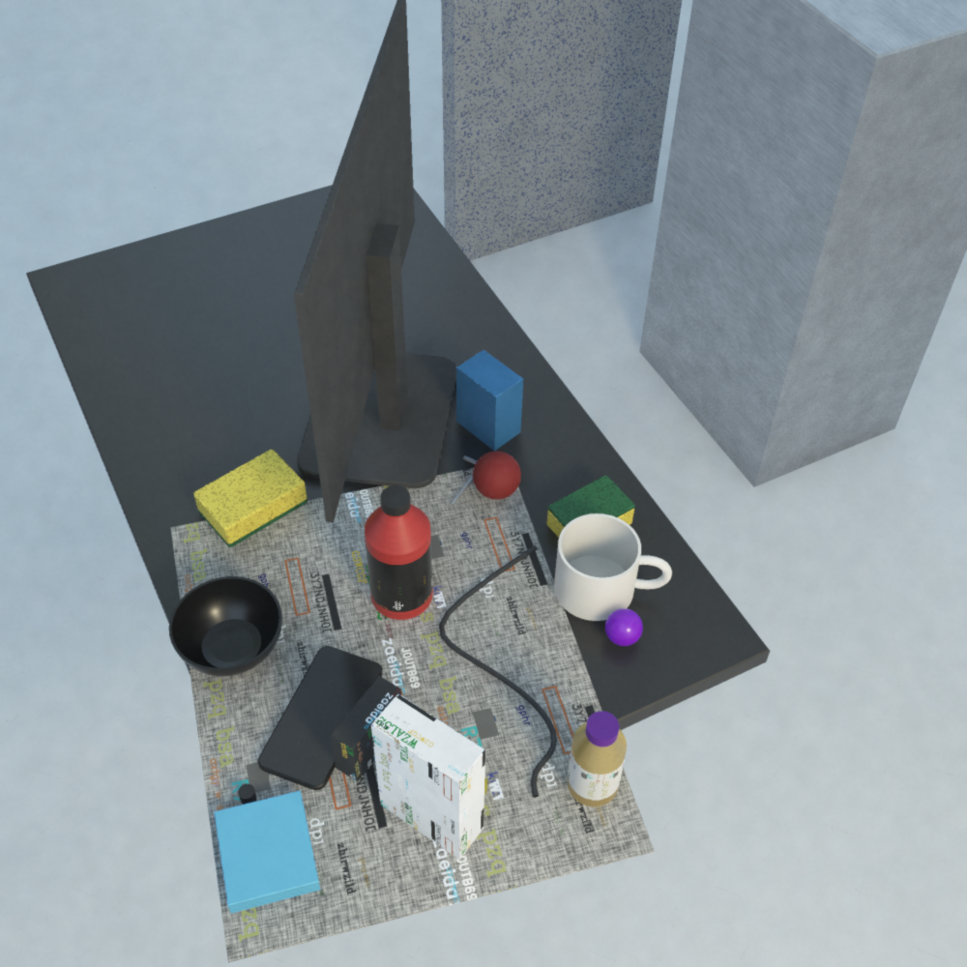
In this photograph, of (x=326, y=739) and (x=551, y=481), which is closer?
(x=326, y=739)

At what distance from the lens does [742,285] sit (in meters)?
2.375

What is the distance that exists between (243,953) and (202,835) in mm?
1050

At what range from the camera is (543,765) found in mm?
1212

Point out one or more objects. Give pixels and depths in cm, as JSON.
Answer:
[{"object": "box", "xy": [429, 775], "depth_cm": 105.6}]

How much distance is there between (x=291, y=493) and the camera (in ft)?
4.578

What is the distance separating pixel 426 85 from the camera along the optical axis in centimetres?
359.0

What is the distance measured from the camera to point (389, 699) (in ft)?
3.876

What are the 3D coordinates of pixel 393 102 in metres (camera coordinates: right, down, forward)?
(-0.100, -0.423, 1.349)

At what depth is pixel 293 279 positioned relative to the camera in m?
1.687

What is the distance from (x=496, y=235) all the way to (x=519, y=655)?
193.3 cm

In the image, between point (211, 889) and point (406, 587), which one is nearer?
point (406, 587)

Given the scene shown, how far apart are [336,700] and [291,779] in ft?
0.312

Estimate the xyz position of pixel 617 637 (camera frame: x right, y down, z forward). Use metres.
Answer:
(0.142, 0.163, 1.286)

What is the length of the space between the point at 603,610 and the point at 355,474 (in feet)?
1.131

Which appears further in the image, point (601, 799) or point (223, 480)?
point (223, 480)

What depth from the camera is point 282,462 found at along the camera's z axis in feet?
4.658

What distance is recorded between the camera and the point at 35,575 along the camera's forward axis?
7.996 feet
